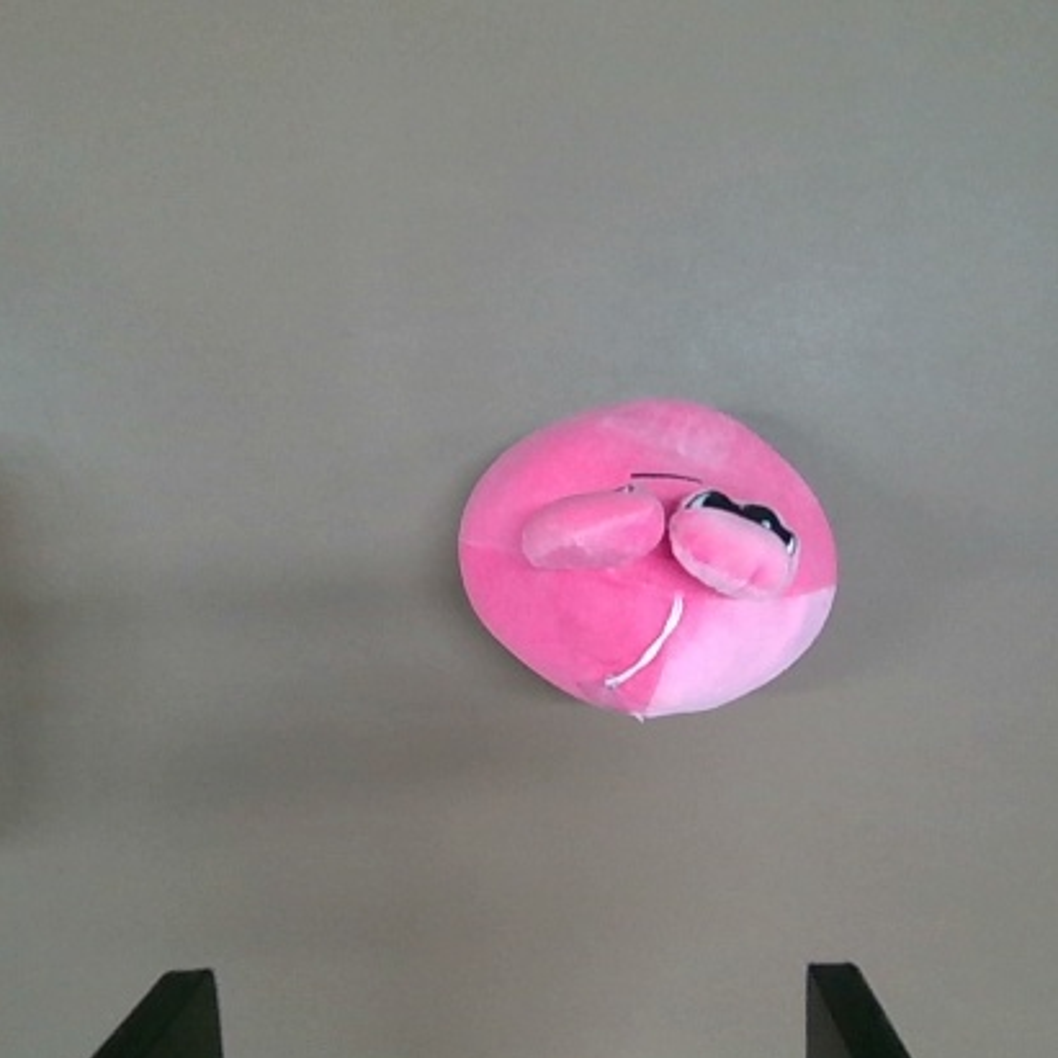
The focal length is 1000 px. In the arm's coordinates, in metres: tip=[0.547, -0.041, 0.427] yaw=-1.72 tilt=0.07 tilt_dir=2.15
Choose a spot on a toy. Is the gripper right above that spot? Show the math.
Toy: pixel (644, 552)
Spot straight below the gripper: (582, 648)
Gap right in the image ≈ 0.027 m
Gap up in the image ≈ 0.047 m
Image right, in the arm's axes = (cos(yaw), sin(yaw)) = (cos(-1.72), sin(-1.72)) = (-0.149, -0.989)
Image up, in the arm's axes = (-sin(yaw), cos(yaw)) = (0.989, -0.149)
Move = gap right * image right + gap up * image up = 0.027 * (-0.149, -0.989) + 0.047 * (0.989, -0.149) = (0.042, -0.034) m
Target = tip + move = (0.547, -0.041) + (0.042, -0.034) = (0.589, -0.075) m
Length of the move = sqrt(0.042^2 + (-0.034)^2) = 0.054 m
Lined up (within 0.02 m)? 0.054 >= 0.02, so no
